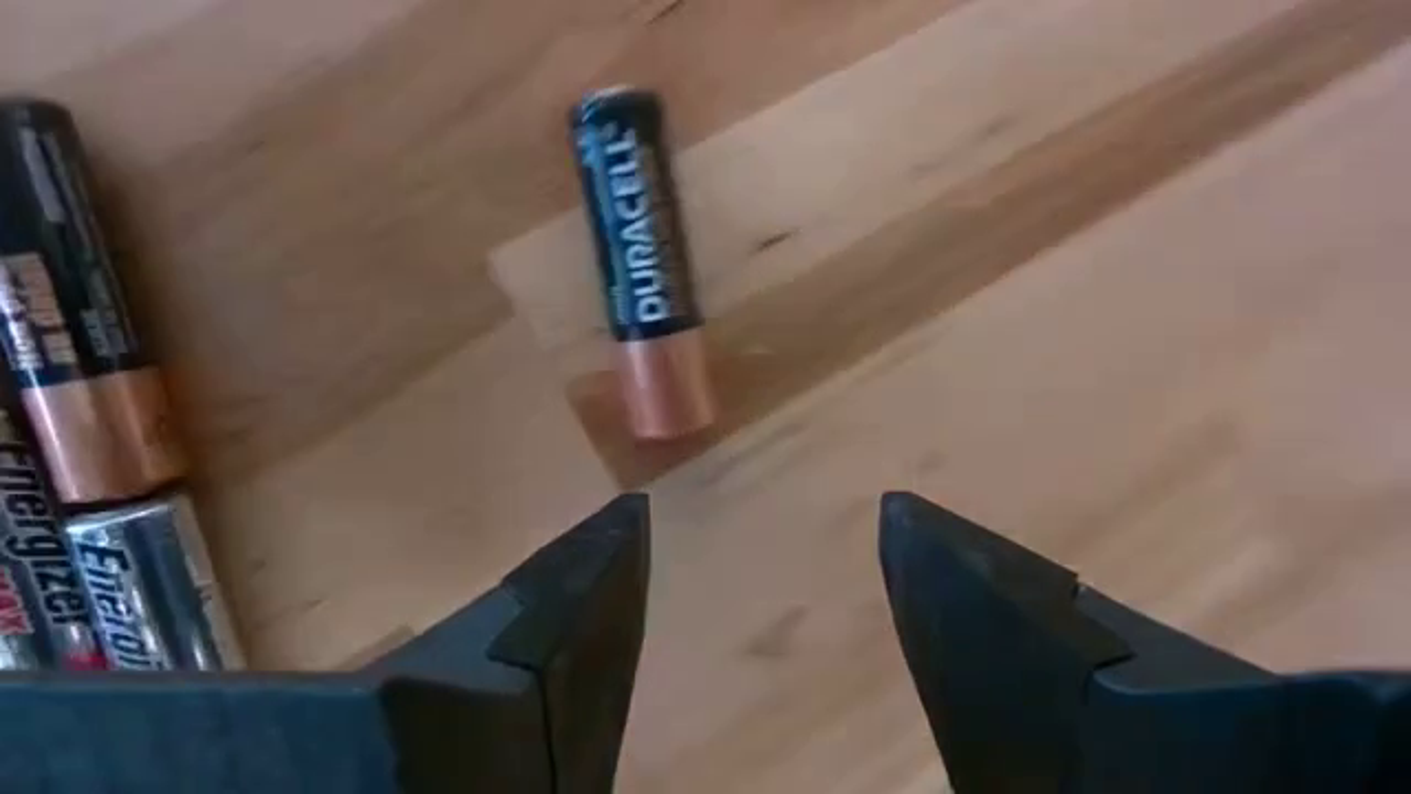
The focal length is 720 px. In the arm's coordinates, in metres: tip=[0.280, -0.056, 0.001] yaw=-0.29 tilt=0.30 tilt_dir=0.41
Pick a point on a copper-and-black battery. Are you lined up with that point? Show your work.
Copper-and-black battery: at (84, 373)
Spot straight below the gripper: (749, 501)
Gap right in the picture ≈ -0.091 m
Gap up in the picture ≈ 0.025 m
Picture right, in the arm's axes = (cos(yaw), sin(yaw)) = (cos(-0.29), sin(-0.29)) = (0.958, -0.286)
Picture up, in the arm's axes = (-sin(yaw), cos(yaw)) = (0.286, 0.958)
Move = gap right × picture right + gap up × picture up = -0.091 × (0.958, -0.286) + 0.025 × (0.286, 0.958) = (-0.080, 0.050) m
New position = tip + move = (0.280, -0.056) + (-0.080, 0.050) = (0.200, -0.006) m
Distance to move = √((-0.080)² + 0.050²) = 0.094 m
Lined up (within 0.02 m)? 0.094 ≥ 0.02, so no
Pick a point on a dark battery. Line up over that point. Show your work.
Dark battery: at (47, 618)
Spot straight below the gripper: (749, 501)
Gap right in the picture ≈ -0.099 m
Gap up in the picture ≈ -0.007 m
Picture right, in the arm's axes = (cos(yaw), sin(yaw)) = (cos(-0.29), sin(-0.29)) = (0.958, -0.286)
Picture up, in the arm's axes = (-sin(yaw), cos(yaw)) = (0.286, 0.958)
Move = gap right × picture right + gap up × picture up = -0.099 × (0.958, -0.286) + (-0.007) × (0.286, 0.958) = (-0.097, 0.022) m
New position = tip + move = (0.280, -0.056) + (-0.097, 0.022) = (0.183, -0.034) m
Distance to move = √((-0.097)² + 0.022²) = 0.099 m
Already lined up (within 0.02 m)? 0.099 ≥ 0.02, so no
